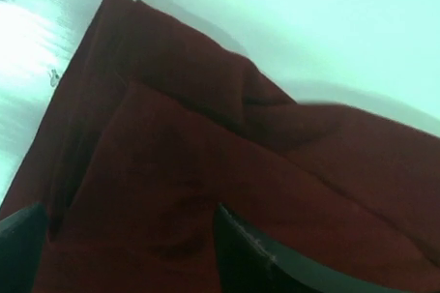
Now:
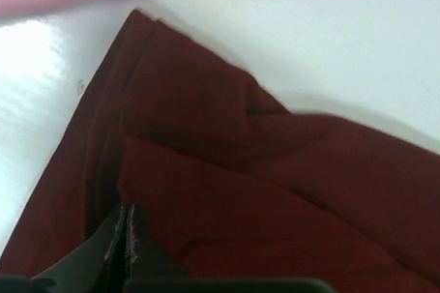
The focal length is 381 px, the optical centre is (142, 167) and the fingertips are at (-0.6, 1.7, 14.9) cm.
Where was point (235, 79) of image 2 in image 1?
[231, 66]
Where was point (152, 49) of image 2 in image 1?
[133, 33]
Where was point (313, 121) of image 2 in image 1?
[324, 112]
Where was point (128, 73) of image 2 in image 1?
[107, 61]
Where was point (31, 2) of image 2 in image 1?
out of view
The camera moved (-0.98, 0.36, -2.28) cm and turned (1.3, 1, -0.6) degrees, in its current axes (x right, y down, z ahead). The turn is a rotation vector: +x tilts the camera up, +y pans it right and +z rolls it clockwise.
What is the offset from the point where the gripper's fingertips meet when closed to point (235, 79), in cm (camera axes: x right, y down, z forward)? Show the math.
In image 1: (231, 66)
Lens distortion: small
Without the rotation = (231, 66) rotated by (-1.3, -1, 0.6) degrees = (225, 76)
Parallax in x = 225 − 235 = -10 px
Pixels from centre = 225 − 142 = 83 px
Depth = (focal length × move right − pixels from centre × move ahead) ÷ parallax = (381 × (-0.98) − 83 × (-2.28)) ÷ (-10) = (-373.38 − (-189.24)) ÷ (-10) = -184.14 ÷ (-10) = 18.4 cm
Right of the camera = (x − centre x) × depth ÷ focal length = (235 − 142) × 18.4 ÷ 381 = 4.5 cm
Down from the camera = (y − centre y) × depth ÷ focal length = (79 − 167) × 18.4 ÷ 381 = -4.2 cm
Offset = (right, down, depth) − fingertips = (4.5, -4.2, 18.4) − (-0.6, 1.7, 14.9) = (5.1, -5.9, 3.5) cm
If I closed now, would that point be between the fingertips? no
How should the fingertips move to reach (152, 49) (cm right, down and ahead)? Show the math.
In image 1: (133, 33)
Lens distortion: small
Without the rotation = (133, 33) rotated by (-1.3, -1, 0.6) degrees = (128, 42)
Parallax in x = 128 − 152 = -24 px
Pixels from centre = 128 − 142 = -14 px
Depth = (focal length × move right − pixels from centre × move ahead) ÷ parallax = (381 × (-0.98) − (-14) × (-2.28)) ÷ (-24) = (-373.38 − 31.92) ÷ (-24) = -405.3 ÷ (-24) = 16.9 cm
Right of the camera = (x − centre x) × depth ÷ focal length = (152 − 142) × 16.9 ÷ 381 = 0.4 cm
Down from the camera = (y − centre y) × depth ÷ focal length = (49 − 167) × 16.9 ÷ 381 = -5.2 cm
Offset = (right, down, depth) − fingertips = (0.4, -5.2, 16.9) − (-0.6, 1.7, 14.9) = (1.0, -6.9, 2.0) cm
If I closed now, would that point be between the fingertips? no
